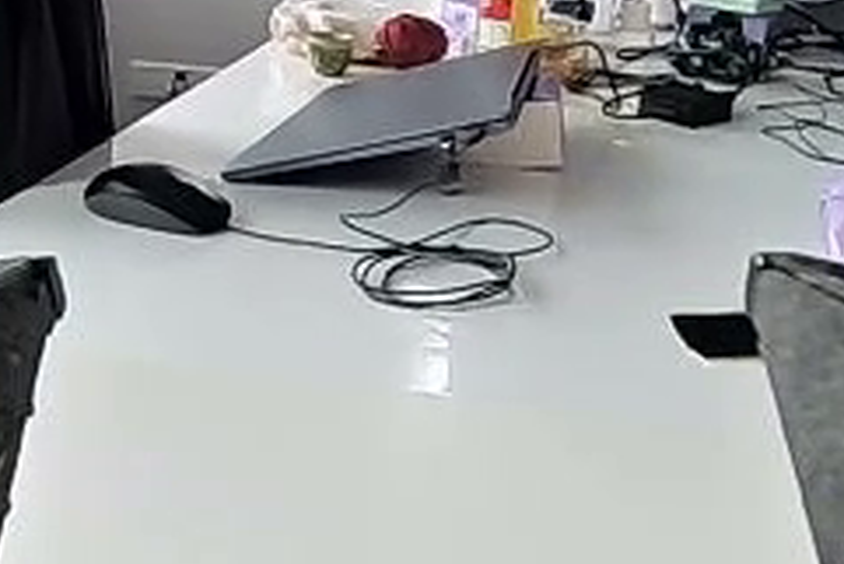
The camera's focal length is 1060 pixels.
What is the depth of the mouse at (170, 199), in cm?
77.1
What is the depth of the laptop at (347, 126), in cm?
87.4
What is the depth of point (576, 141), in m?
1.011
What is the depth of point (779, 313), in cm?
9.3
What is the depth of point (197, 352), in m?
0.562
